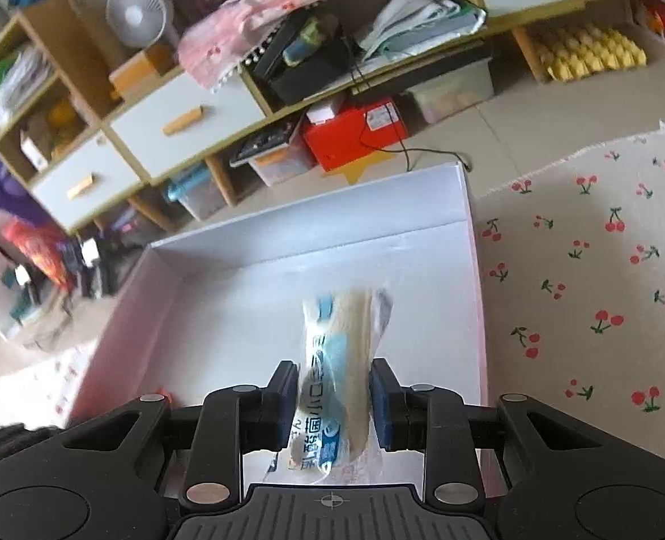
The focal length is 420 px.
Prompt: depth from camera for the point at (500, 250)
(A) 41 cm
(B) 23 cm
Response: B

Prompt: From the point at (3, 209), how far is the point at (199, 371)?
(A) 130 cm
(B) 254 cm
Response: A

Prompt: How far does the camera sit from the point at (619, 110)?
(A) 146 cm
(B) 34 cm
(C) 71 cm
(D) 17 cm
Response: C

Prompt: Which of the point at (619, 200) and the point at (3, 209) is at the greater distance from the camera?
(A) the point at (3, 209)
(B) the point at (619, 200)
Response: A

